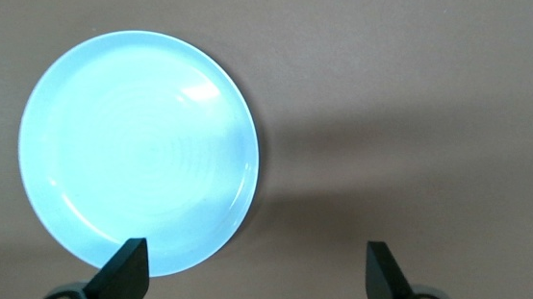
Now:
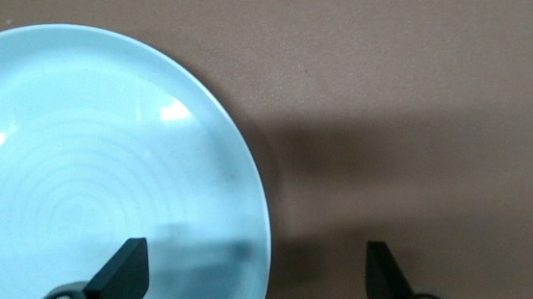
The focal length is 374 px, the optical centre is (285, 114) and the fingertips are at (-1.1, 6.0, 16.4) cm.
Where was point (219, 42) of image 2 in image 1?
[243, 41]
